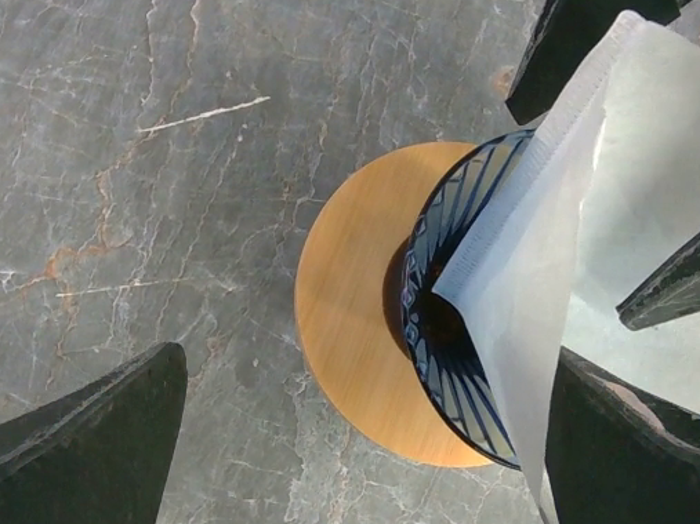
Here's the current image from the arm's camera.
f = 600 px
Judging from the image, how far is the spot at x=544, y=179 from the spot at x=245, y=237?
a) 35.7 centimeters b) 10.5 centimeters c) 19.3 centimeters d) 5.7 centimeters
c)
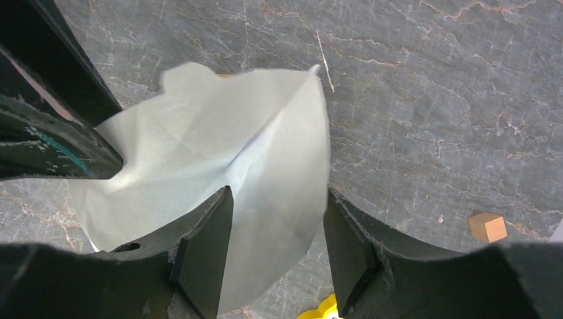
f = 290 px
Judging from the image, how far is the spot at x=29, y=157 from the spot at x=344, y=166?
a) 56.9 centimeters b) 13.6 centimeters c) 6.6 centimeters d) 27.8 centimeters
d)
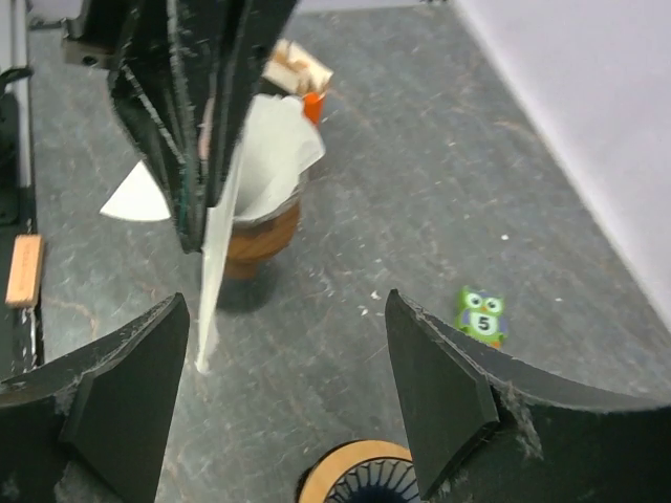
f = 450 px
Judging from the image, how far is the spot at x=44, y=112 from the spot at x=34, y=126?
a) 2.5 centimeters b) 3.9 centimeters
a)
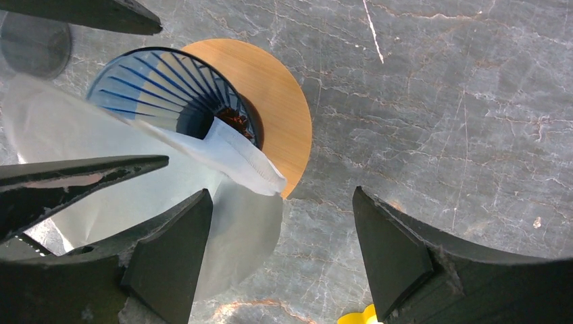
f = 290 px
Judging from the image, how far is the spot at x=507, y=52 from the spot at x=253, y=203?
a) 26.0 centimeters b) 54.1 centimeters c) 112.8 centimeters d) 235.3 centimeters
a)
